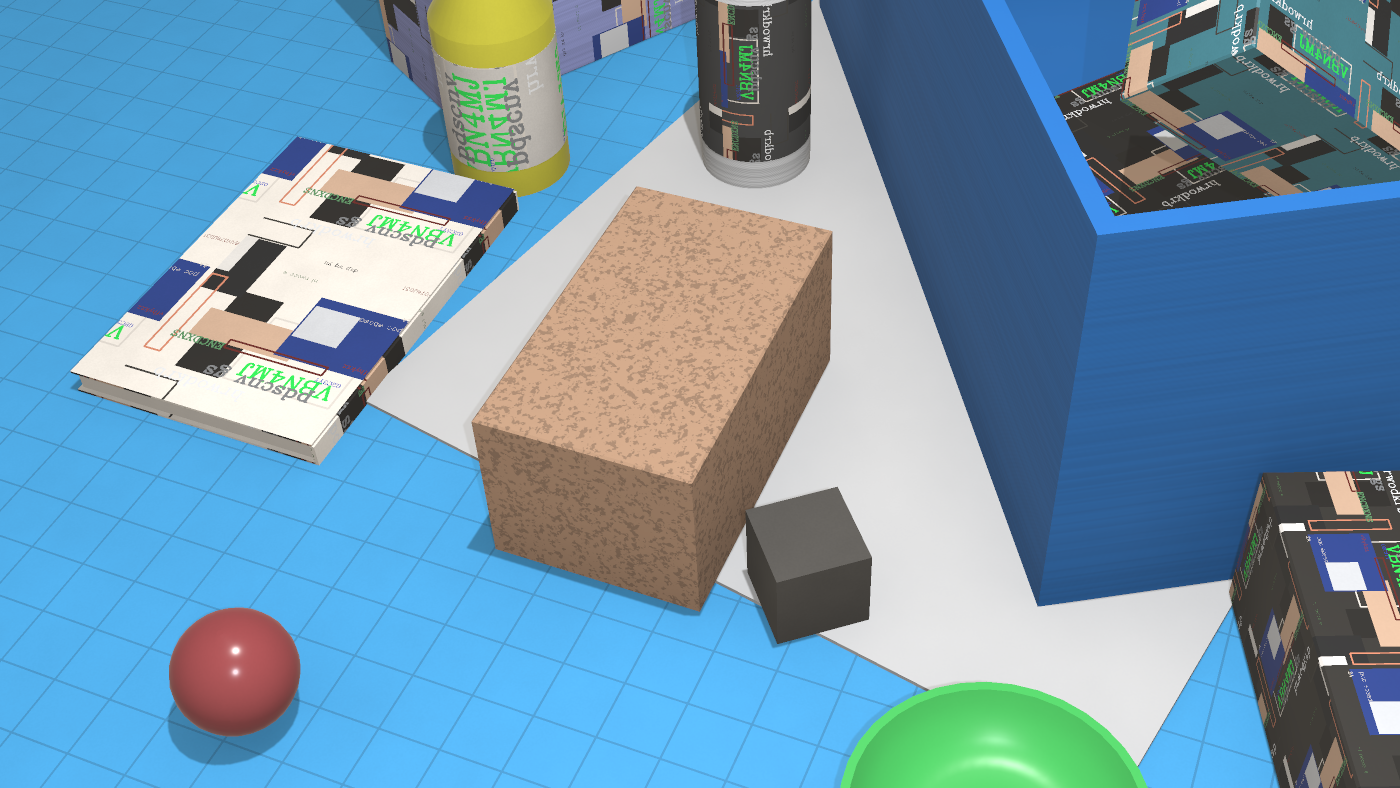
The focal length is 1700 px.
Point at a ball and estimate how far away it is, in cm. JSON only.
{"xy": [234, 672], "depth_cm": 55.2}
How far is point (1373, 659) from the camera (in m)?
0.505
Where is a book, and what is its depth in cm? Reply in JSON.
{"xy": [299, 298], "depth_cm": 72.3}
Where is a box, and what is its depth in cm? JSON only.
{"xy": [658, 395], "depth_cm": 58.8}
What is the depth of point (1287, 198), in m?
0.492
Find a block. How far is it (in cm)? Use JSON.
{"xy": [808, 564], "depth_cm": 57.7}
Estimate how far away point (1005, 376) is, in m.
0.606
